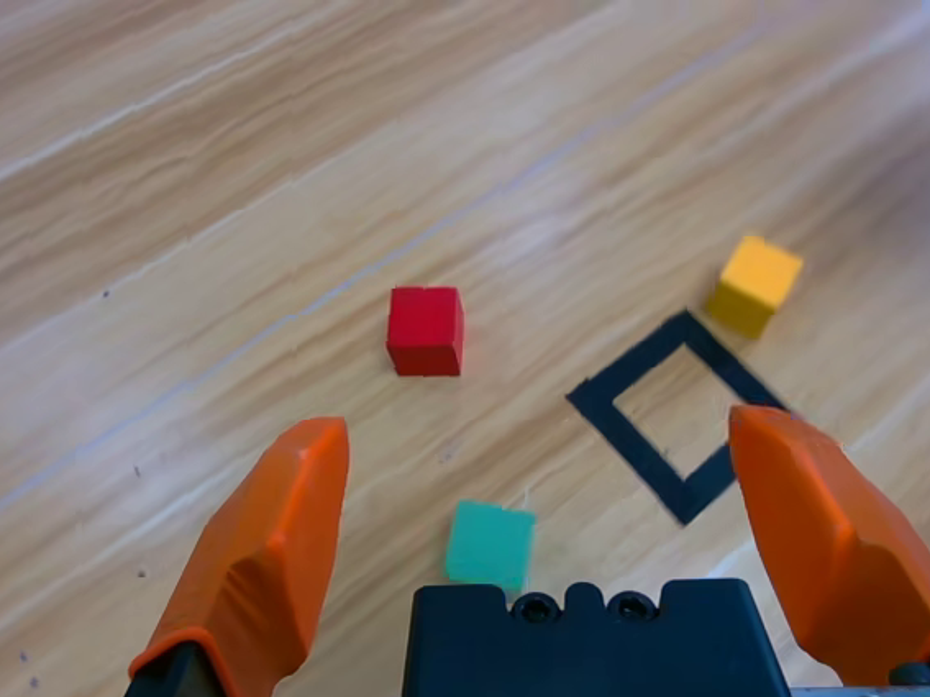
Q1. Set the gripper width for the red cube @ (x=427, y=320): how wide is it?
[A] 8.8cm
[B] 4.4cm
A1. B

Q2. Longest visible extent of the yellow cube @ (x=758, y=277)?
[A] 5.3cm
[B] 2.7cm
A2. A

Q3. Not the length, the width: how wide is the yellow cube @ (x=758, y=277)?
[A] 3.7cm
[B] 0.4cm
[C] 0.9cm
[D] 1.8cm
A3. A

